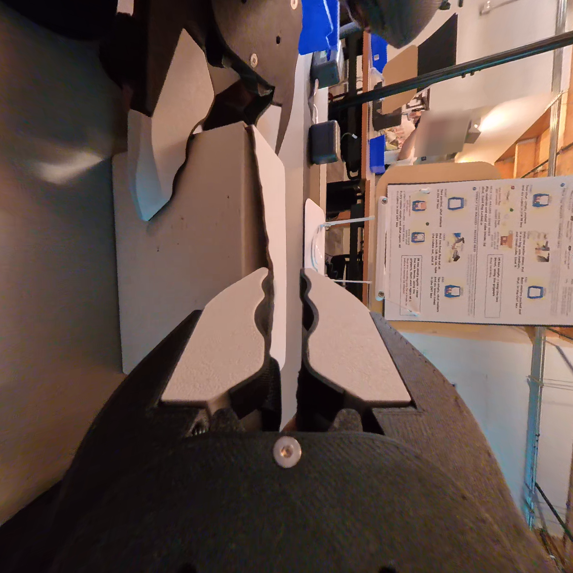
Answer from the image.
<question>How far is the point at [9, 100] from where the picture was taken? Reply in plain English.</question>
<answer>That's 0.120 metres.</answer>
<question>What's the camera depth reading for the point at [49, 178]? Reply in plain English.</question>
<answer>Somewhere near 0.135 metres.</answer>
<question>how far is the point at [23, 377] from the point at [280, 533] in real life
Reply in plain English.</question>
<answer>I'd say 0.165 metres.</answer>
<question>Give me the direct distance from the point at [9, 100] to the point at [124, 314]. Reply in plain English.</question>
<answer>I'd say 0.125 metres.</answer>
<question>So how far away from us is the point at [124, 314] in this picture? Reply in plain English.</question>
<answer>The camera is 0.169 metres from the point at [124, 314].</answer>
<question>How far off is the point at [216, 257] from whoever took this picture? Reply in plain English.</question>
<answer>Depth: 0.136 metres.</answer>
<question>Tell which is farther away: the point at [23, 377] or the point at [280, 533]. Reply in plain English.</question>
<answer>I think the point at [23, 377].</answer>
<question>The point at [496, 311] is how far from the camera? Reply in plain English.</question>
<answer>It's 0.483 metres away.</answer>
